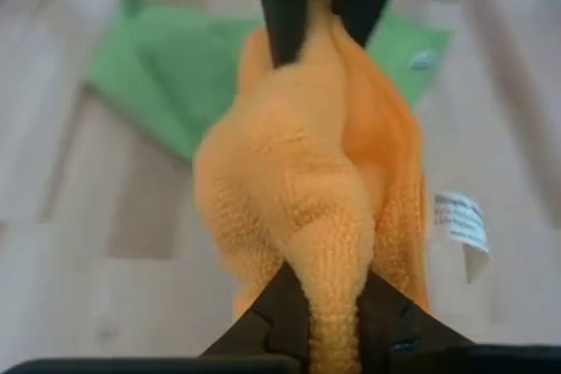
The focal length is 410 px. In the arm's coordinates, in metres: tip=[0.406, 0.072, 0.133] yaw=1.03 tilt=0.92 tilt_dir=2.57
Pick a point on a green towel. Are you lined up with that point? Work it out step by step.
Green towel: pixel (165, 61)
Going straight down, the gripper lands at: (312, 270)
Offset right in the picture ≈ -0.091 m
Offset up in the picture ≈ 0.215 m
Picture right, in the arm's axes = (cos(yaw), sin(yaw)) = (cos(1.03), sin(1.03)) = (0.515, 0.857)
Picture up, in the arm's axes = (-sin(yaw), cos(yaw)) = (-0.857, 0.515)
Move = offset right · picture right + offset up · picture up = -0.091 · (0.515, 0.857) + 0.215 · (-0.857, 0.515) = (-0.231, 0.033) m
Goal = tip + move = (0.406, 0.072) + (-0.231, 0.033) = (0.175, 0.105) m
Distance to move = √((-0.231)² + 0.033²) = 0.233 m
Lined up (within 0.02 m)? 0.233 ≥ 0.02, so no
